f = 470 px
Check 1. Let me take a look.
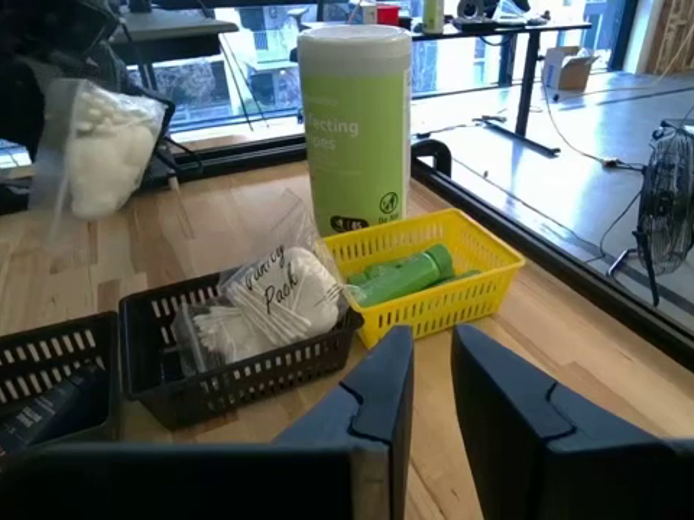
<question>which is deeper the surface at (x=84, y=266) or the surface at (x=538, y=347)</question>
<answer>The surface at (x=84, y=266)</answer>
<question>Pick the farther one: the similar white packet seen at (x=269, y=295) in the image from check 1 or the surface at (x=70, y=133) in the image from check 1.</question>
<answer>The similar white packet seen at (x=269, y=295) in the image from check 1</answer>
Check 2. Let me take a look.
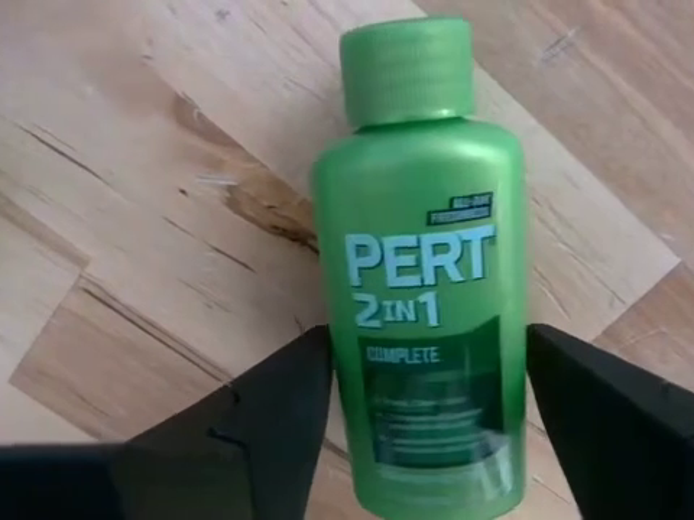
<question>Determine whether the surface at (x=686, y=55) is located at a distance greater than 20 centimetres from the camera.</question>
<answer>No</answer>
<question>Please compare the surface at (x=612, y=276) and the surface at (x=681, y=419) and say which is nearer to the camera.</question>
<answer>The surface at (x=681, y=419)</answer>
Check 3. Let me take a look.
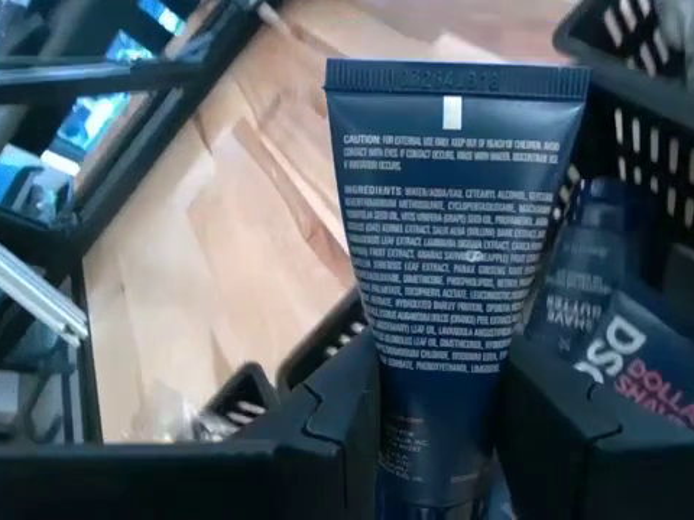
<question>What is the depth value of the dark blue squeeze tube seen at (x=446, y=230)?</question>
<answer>~8.2 centimetres</answer>
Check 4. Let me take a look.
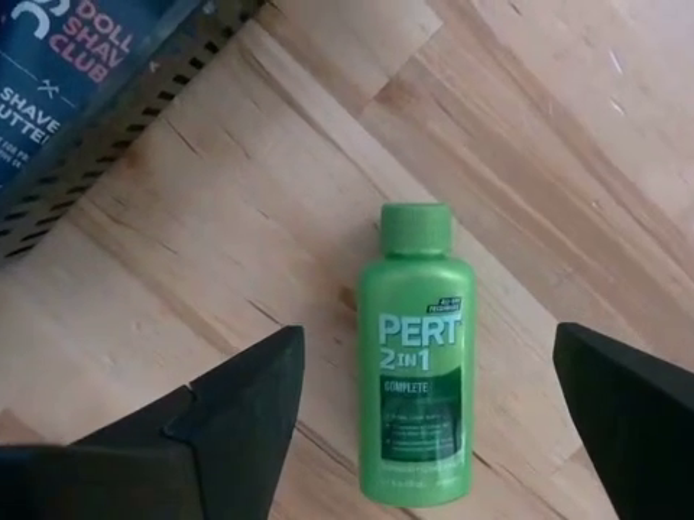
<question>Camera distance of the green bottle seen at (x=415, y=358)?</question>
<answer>~14.2 centimetres</answer>
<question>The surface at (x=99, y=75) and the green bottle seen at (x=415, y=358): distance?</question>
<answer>~12.3 centimetres</answer>
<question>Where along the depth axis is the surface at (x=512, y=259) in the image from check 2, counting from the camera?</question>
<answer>~8.0 centimetres</answer>
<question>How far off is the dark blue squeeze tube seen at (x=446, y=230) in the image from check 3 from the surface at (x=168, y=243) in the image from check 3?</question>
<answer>~35.8 centimetres</answer>
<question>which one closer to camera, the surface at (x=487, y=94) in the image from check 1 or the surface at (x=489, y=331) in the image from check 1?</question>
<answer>The surface at (x=489, y=331) in the image from check 1</answer>
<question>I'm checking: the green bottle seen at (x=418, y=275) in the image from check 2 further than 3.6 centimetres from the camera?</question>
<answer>Yes</answer>
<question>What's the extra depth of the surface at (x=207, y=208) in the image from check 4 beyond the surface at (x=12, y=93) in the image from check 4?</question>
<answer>~2.8 centimetres</answer>
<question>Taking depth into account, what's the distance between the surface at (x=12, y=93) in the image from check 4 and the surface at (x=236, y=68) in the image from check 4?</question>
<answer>~6.3 centimetres</answer>
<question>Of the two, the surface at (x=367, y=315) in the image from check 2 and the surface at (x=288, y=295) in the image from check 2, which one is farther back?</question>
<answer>The surface at (x=288, y=295) in the image from check 2</answer>
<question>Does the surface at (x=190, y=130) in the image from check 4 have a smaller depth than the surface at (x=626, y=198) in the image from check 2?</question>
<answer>No</answer>
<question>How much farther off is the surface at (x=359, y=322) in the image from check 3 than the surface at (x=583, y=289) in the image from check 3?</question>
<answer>~3.2 centimetres</answer>
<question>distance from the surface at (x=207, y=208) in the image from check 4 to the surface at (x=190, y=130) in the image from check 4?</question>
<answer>~2.7 centimetres</answer>
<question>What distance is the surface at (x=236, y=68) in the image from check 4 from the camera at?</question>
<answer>~16.2 centimetres</answer>
